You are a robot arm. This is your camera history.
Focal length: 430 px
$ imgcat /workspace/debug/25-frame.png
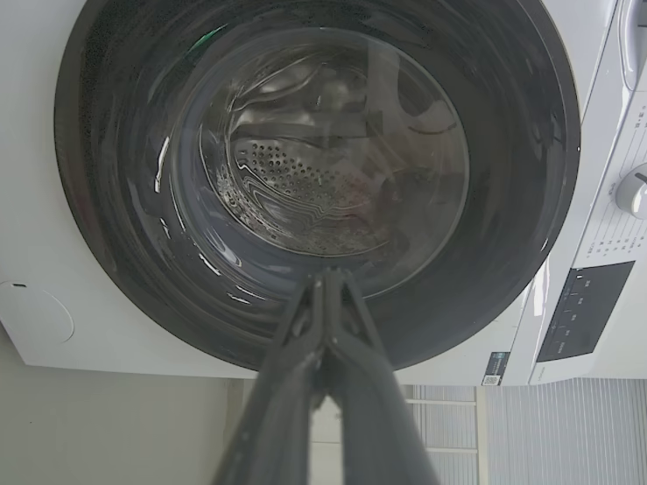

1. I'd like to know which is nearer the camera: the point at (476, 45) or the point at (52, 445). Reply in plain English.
It looks like the point at (476, 45) is nearer.
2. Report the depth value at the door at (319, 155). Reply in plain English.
Looks like 48.9 cm.
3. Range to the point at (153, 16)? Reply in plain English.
Roughly 35.6 cm.
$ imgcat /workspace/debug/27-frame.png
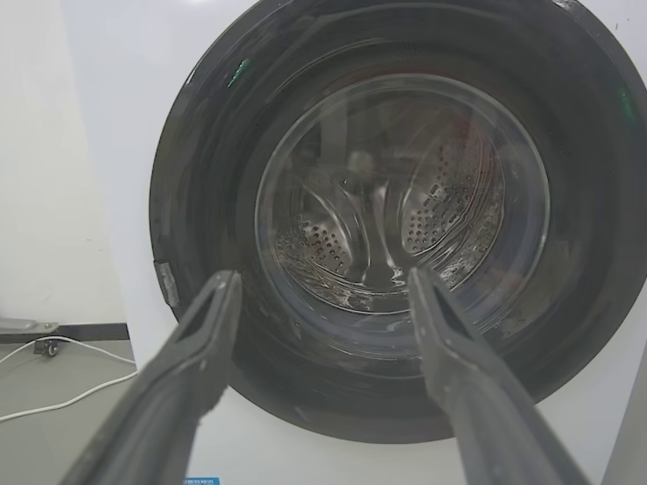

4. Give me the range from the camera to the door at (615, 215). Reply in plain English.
Approximately 40.2 cm.
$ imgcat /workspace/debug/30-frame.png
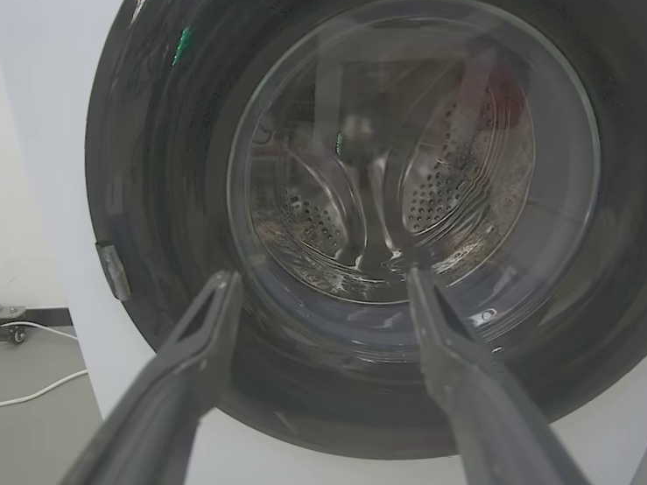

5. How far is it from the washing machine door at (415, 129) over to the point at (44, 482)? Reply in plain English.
They're about 76.2 cm apart.
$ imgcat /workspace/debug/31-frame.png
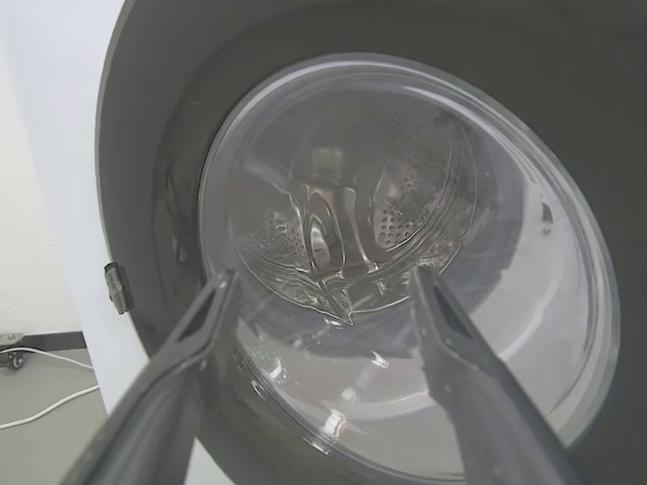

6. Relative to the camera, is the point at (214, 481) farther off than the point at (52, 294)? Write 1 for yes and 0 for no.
0
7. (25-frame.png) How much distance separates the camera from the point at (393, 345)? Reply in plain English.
Close to 50.8 cm.
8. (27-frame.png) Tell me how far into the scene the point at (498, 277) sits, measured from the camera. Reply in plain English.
50.0 cm, roughly.
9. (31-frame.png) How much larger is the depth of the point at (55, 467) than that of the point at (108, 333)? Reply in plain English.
It's 30.7 cm farther away.
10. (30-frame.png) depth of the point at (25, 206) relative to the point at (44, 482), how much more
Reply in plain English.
The point at (25, 206) sits 27.7 cm further back.
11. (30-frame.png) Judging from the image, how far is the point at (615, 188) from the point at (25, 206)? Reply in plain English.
About 106.6 cm.
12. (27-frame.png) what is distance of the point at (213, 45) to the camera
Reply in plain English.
It's 36.5 cm away.
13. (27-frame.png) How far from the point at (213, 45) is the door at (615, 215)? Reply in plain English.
It comes to 39.6 cm.
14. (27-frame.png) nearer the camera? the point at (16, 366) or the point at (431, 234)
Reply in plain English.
Going with the point at (431, 234).
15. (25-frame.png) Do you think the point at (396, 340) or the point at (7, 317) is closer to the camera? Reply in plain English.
The closer one is the point at (396, 340).
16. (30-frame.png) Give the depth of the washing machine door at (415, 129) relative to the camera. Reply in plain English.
Around 37.6 cm.
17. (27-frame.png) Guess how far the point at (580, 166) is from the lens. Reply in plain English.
The camera is 39.7 cm from the point at (580, 166).
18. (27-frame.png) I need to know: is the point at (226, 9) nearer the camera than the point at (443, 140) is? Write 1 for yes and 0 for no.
1
